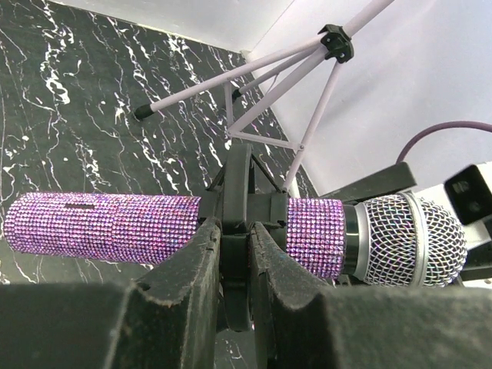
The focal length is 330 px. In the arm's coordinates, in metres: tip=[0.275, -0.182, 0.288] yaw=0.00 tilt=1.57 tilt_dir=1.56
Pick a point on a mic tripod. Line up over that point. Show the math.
Mic tripod: pixel (231, 282)
Going straight down, the gripper lands at: (42, 345)
Offset right in the image: about -0.001 m
Offset up in the image: about -0.026 m (as if seen from straight overhead; perspective puts the point's pixel above the landing spot)
Image right, in the arm's axes = (cos(yaw), sin(yaw)) = (cos(0.00), sin(0.00)) = (1.000, 0.000)
Image up, in the arm's axes = (-sin(yaw), cos(yaw)) = (0.000, 1.000)
Move = offset right * image right + offset up * image up = -0.001 * (1.000, 0.000) + (-0.026) * (0.000, 1.000) = (-0.001, -0.026) m
Goal = tip + move = (0.275, -0.182) + (-0.001, -0.026) = (0.274, -0.208) m
Distance to move = sqrt((-0.001)^2 + (-0.026)^2) = 0.026 m
Lined up before the move (within 0.02 m)? 0.026 >= 0.02, so no
